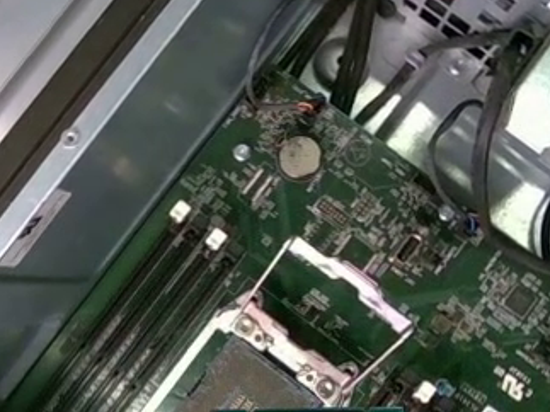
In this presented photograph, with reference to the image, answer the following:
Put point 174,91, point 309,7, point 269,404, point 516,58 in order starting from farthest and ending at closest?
point 309,7
point 269,404
point 516,58
point 174,91

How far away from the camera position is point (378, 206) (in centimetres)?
32.0

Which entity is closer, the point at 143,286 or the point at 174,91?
the point at 174,91

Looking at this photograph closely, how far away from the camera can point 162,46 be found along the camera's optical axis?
17.6 centimetres

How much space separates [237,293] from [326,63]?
12.4 cm

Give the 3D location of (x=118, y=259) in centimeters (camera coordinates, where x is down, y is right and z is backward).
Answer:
(2.5, -7.4, -31.5)

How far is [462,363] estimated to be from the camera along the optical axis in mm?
311

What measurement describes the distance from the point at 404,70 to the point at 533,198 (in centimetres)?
8.9

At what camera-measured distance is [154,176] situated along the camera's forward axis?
0.291m

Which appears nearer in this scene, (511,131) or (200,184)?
(511,131)

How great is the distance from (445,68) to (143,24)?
0.202 metres

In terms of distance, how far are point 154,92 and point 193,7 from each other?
1.58 inches

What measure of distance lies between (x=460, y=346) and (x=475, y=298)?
0.077ft

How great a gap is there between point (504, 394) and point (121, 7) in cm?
24.2

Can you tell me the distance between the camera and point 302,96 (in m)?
0.325

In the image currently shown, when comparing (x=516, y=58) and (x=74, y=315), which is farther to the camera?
(x=74, y=315)

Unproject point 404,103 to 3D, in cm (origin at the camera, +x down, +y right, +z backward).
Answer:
(-5.1, 6.4, -33.8)

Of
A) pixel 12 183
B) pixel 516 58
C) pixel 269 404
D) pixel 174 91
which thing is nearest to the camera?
pixel 12 183

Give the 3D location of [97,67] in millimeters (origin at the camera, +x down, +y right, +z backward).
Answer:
(-36, -46, -175)

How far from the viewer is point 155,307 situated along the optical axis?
0.314 meters

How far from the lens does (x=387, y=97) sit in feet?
1.109

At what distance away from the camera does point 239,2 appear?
0.222 m

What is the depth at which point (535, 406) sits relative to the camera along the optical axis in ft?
1.012
